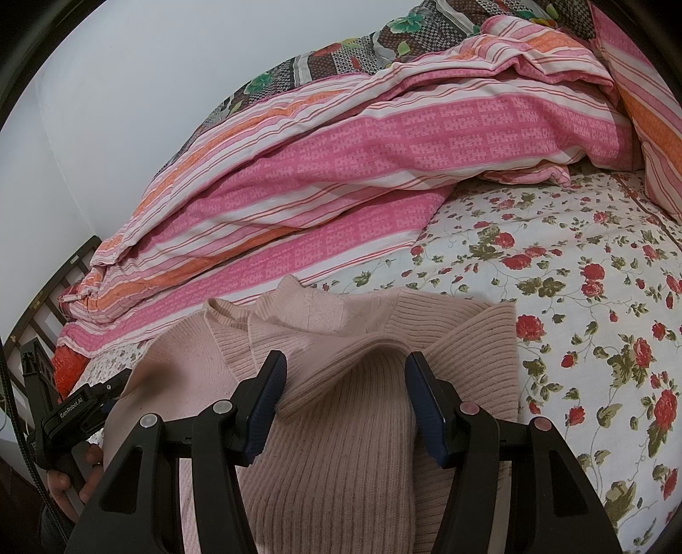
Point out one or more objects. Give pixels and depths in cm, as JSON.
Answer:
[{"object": "sweater", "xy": [333, 460], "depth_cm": 9.2}, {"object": "striped quilt", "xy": [341, 171], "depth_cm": 24.7}]

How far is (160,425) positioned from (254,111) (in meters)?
0.385

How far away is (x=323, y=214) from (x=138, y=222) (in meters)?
0.344

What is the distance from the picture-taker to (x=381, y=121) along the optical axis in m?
0.224

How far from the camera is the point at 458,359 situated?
0.386ft

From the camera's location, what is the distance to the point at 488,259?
182 millimetres

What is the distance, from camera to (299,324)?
20.9cm

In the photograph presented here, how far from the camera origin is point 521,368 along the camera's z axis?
0.361 ft

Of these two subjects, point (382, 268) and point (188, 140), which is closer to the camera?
point (382, 268)

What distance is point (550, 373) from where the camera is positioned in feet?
0.322

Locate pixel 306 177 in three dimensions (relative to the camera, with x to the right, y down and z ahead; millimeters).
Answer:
(-42, -118, 257)

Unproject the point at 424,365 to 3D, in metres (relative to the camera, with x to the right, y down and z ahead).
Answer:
(0.032, 0.031, 0.101)

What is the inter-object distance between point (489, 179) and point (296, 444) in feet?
1.060

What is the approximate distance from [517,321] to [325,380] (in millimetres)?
116

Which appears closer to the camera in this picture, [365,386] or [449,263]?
[365,386]

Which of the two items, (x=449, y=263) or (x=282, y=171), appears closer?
(x=449, y=263)

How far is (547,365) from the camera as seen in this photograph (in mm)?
102

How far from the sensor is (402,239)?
251mm
